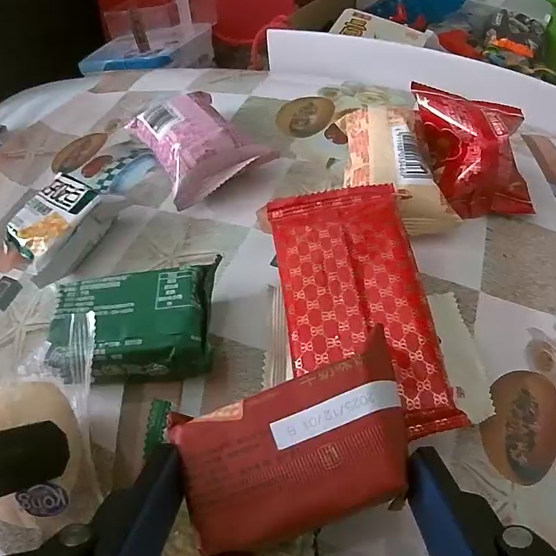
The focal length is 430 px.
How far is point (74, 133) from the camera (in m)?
0.295
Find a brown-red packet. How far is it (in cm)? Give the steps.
Location: (285, 461)
Edge pixels: (186, 491), (400, 407)
Span in pixels = sqrt((400 - 186)^2 + (491 - 407)^2) = 230 px
Real span: about 6.2 cm
Depth = focal length * real span / span in pixels = 430 * 6.2 / 230 = 11.6 cm
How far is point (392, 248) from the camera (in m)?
0.170
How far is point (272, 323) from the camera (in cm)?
19.1
